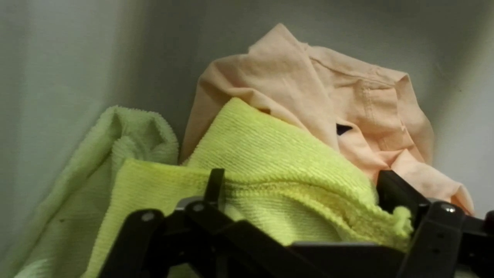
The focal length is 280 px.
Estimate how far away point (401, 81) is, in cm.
18.4
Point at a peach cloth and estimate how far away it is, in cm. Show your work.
Position in the image: (316, 88)
Edges: (197, 86), (432, 129)
Size in the image = √((432 - 197)² + (129 - 86)²) = 239 px
True size ≈ 16.0 cm
Distance from the camera = focal length · true size / size in the image = 280 · 16.0 / 239 = 18.7 cm
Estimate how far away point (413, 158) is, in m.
0.190
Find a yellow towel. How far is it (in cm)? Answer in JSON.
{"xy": [304, 195], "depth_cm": 14.2}
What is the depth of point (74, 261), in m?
0.163
